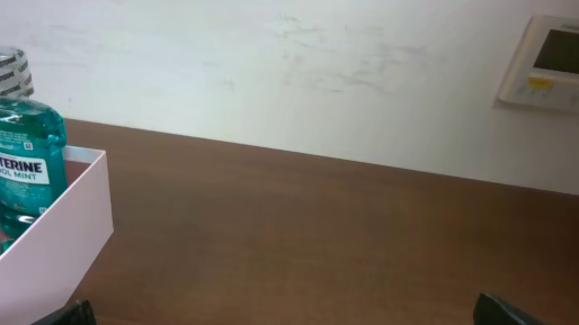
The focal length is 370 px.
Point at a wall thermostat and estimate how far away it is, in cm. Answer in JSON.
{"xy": [563, 62], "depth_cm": 52.2}
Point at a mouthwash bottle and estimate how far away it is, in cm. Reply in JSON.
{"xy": [16, 125], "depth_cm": 28.2}
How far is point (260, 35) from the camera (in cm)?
54.2
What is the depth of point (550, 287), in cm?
40.1
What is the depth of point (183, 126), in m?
0.620
